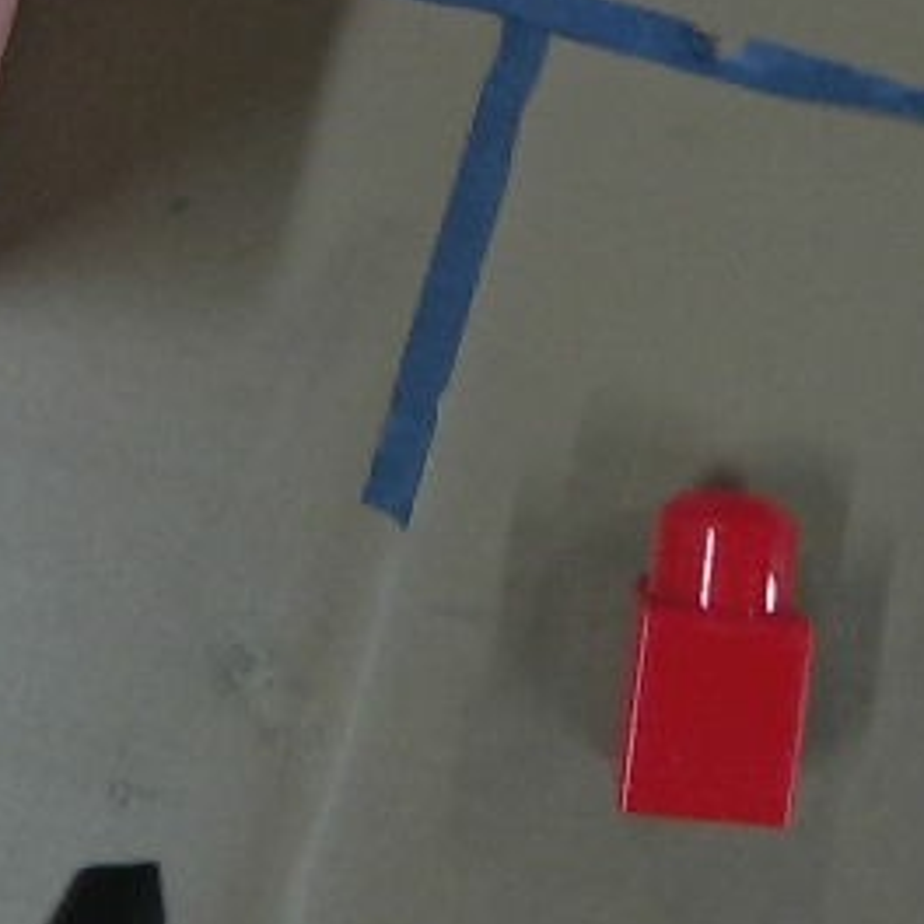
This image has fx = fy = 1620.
Need to know how long the red block at 722,642 is before moving on. [cm] Leave out the unit.
5.8
What would you say the width of the red block at 722,642 is (cm)? Leave out the unit.
3.0
What's the depth of the red block at 722,642 in this frame (cm)? Leave out the unit.
28.6
